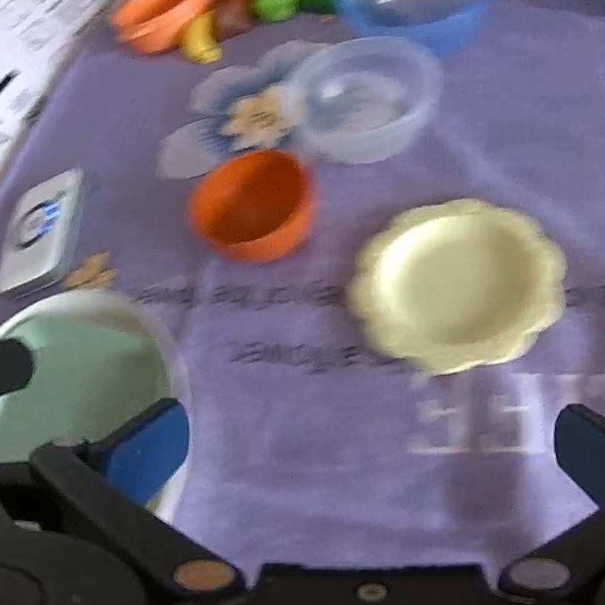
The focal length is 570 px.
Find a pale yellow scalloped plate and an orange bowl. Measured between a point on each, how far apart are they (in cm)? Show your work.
Pale yellow scalloped plate: at (456, 288), depth ~ 27.1 cm
Orange bowl: at (253, 209), depth ~ 31.3 cm
Gap across the image ~ 11.5 cm
Depth gap = 31.3 - 27.1 = 4.2 cm
Total distance = sqrt(gap across the image**2 + depth gap**2) = sqrt(11.5**2 + 4.2**2) = 12.2 cm
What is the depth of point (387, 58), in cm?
34.5
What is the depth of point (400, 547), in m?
0.209
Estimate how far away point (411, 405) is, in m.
0.242
